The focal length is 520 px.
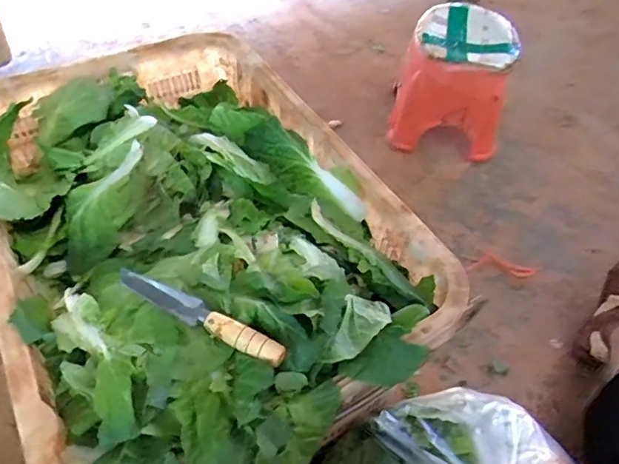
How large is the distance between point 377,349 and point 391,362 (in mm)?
22

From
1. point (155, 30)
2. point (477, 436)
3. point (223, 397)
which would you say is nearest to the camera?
point (223, 397)

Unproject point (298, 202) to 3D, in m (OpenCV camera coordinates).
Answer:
(-0.015, -0.041, 0.719)

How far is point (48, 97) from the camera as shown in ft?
2.640

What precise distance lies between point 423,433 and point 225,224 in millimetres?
372

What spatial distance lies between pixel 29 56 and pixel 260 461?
1437 millimetres

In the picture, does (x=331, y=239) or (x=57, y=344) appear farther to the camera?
(x=331, y=239)

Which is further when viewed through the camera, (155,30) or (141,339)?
(155,30)

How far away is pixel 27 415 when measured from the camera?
46.9 centimetres

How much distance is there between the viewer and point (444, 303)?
56.7cm

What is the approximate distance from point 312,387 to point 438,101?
847mm

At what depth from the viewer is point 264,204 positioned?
0.685 meters

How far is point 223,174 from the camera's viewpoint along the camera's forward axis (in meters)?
0.715

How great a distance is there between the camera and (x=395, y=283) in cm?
59.3

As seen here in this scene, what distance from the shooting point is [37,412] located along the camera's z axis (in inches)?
18.57

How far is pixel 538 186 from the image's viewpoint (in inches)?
49.15

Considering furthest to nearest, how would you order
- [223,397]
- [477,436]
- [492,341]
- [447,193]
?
[447,193] > [492,341] > [477,436] > [223,397]

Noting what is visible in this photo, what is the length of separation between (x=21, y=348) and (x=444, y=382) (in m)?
0.668

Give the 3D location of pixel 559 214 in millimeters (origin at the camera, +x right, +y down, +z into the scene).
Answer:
(531, -36, 1096)

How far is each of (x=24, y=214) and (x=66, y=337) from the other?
0.721 ft

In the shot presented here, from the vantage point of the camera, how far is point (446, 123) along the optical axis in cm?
107.2

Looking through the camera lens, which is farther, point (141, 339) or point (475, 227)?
point (475, 227)

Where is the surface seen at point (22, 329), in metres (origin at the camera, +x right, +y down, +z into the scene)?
(-0.289, 0.098, 0.523)
